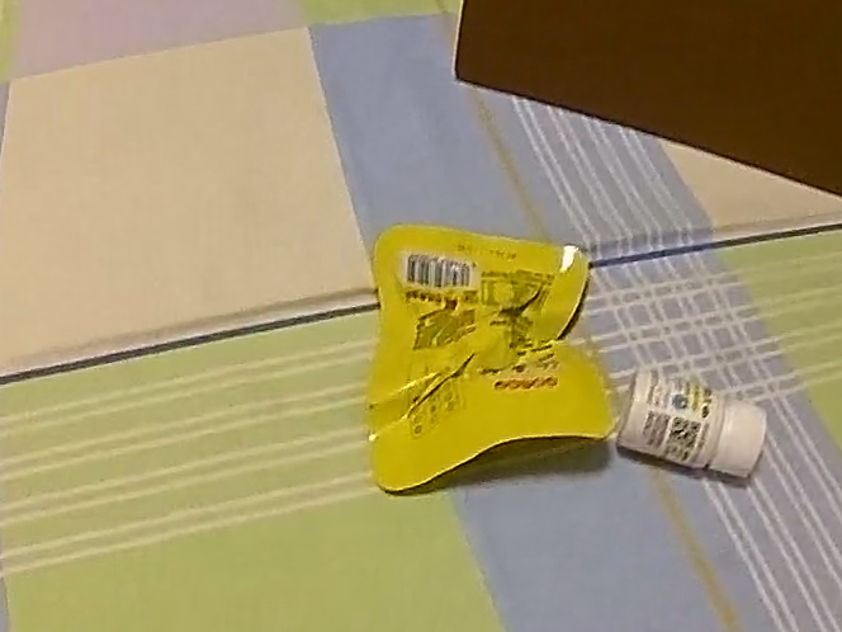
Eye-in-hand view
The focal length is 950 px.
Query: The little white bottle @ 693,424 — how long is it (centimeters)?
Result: 4.9 centimeters.
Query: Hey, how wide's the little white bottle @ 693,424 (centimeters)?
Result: 2.9 centimeters.
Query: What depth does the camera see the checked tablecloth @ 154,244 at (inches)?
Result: 13.5 inches.
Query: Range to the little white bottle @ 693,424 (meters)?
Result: 0.306 meters.
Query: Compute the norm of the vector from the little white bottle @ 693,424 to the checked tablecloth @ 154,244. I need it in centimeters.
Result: 21.1 centimeters.
